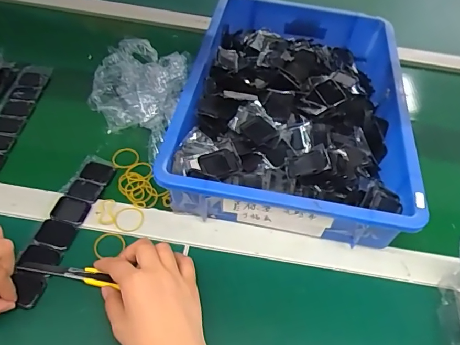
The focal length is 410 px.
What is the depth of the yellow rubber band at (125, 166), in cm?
53.9
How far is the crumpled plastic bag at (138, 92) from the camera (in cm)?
57.1
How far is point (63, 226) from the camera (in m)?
0.460
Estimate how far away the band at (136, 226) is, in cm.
47.4
